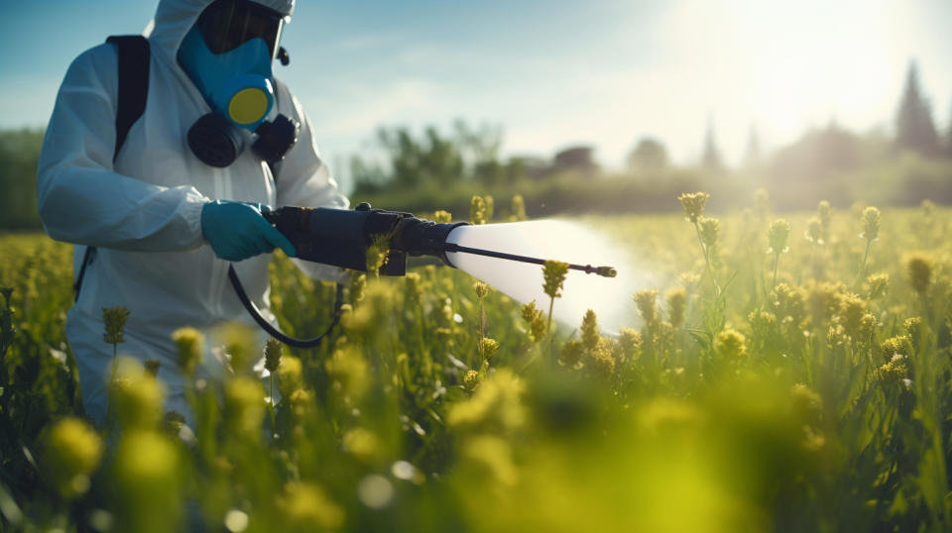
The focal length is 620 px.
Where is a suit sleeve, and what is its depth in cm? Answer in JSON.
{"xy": [94, 177], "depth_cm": 117.0}
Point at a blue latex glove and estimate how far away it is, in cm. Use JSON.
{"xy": [241, 231], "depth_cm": 115.5}
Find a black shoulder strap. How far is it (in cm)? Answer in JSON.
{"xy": [124, 106], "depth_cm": 132.3}
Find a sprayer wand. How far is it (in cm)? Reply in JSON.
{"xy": [356, 242], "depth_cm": 111.6}
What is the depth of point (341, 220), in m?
1.128
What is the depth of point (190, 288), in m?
1.413
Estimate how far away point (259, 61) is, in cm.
139.7
